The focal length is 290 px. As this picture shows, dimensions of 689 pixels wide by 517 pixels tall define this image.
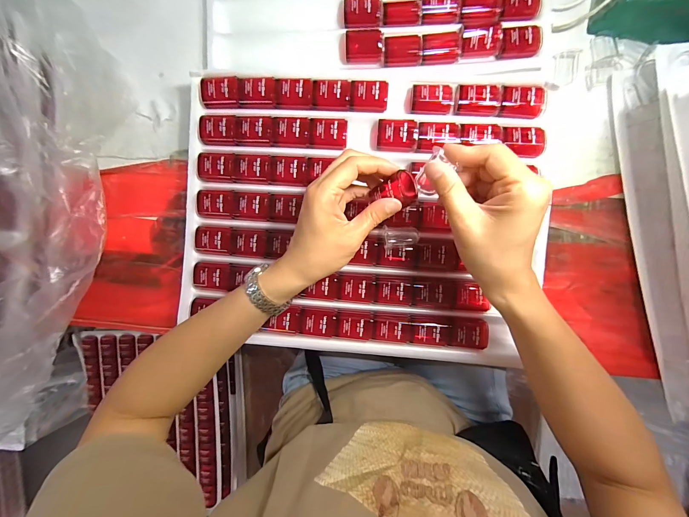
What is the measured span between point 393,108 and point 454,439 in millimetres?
361

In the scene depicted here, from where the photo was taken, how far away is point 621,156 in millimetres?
333

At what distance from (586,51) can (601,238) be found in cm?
21.6

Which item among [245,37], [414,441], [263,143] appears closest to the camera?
[414,441]

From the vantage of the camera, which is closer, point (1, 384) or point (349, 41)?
point (1, 384)

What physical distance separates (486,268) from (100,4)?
0.503 metres

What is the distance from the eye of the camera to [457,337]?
311 millimetres

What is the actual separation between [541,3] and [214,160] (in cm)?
39.7

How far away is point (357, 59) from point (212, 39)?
6.92 inches

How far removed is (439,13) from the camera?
1.077ft

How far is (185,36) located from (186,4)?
4.0cm

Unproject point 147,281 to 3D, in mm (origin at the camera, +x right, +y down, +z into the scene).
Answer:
(-258, 30, 386)

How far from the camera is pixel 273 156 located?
0.316m

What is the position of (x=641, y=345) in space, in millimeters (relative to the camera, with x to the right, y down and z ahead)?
(334, 98, 332)

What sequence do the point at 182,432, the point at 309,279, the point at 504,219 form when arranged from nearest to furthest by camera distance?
the point at 504,219
the point at 309,279
the point at 182,432

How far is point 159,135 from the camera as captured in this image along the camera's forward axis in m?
0.371

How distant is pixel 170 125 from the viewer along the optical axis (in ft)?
1.198

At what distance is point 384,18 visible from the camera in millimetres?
330

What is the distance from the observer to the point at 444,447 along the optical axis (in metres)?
0.288

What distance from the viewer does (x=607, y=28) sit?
1.094 feet

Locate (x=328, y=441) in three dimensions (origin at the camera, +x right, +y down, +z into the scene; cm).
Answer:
(-1.6, 18.2, 29.3)

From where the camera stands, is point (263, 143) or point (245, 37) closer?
point (263, 143)
